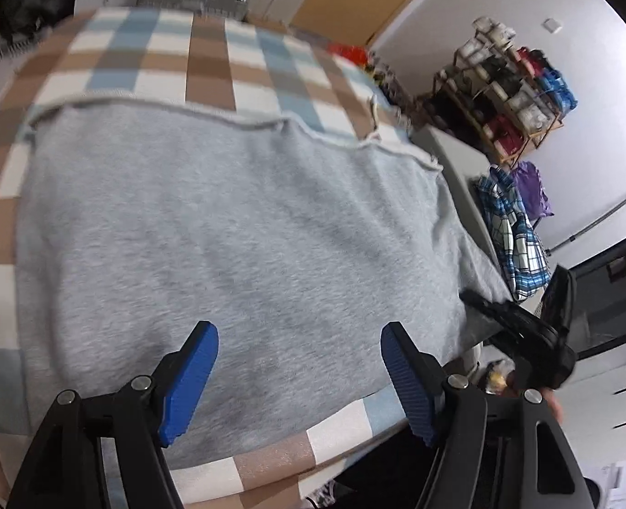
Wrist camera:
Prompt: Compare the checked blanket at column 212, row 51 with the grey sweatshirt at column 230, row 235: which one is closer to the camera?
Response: The grey sweatshirt is nearer.

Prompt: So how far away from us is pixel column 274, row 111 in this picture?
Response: Estimated at 30.6 cm.

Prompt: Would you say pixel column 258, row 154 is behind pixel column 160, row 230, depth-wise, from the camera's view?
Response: Yes.

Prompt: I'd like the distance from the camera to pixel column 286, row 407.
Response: Depth: 16.2 cm.

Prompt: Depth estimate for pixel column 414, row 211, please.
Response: About 31.6 cm.

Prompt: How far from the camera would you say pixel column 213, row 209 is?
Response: Around 21.0 cm.

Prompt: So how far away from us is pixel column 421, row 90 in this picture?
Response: 174.8 cm or so.

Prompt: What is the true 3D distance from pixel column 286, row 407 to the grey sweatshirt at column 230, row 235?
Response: They're about 13.0 cm apart.

